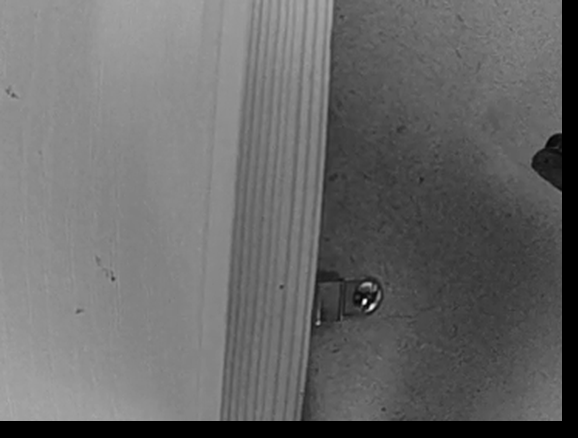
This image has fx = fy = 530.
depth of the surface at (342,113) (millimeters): 93
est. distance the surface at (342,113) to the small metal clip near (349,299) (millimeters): 34
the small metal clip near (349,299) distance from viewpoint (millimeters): 97
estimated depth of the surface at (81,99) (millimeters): 89
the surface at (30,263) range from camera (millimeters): 89
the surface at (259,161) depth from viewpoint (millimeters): 80
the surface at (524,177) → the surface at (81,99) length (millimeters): 90
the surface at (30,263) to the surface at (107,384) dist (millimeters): 28
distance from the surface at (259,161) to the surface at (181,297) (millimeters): 34
